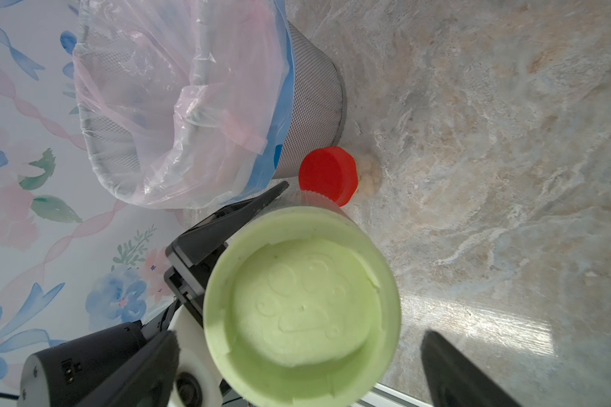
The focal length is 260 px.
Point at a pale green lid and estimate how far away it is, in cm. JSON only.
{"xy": [302, 303], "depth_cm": 10.5}
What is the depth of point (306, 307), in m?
0.105
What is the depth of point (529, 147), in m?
0.299
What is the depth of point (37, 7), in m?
0.551
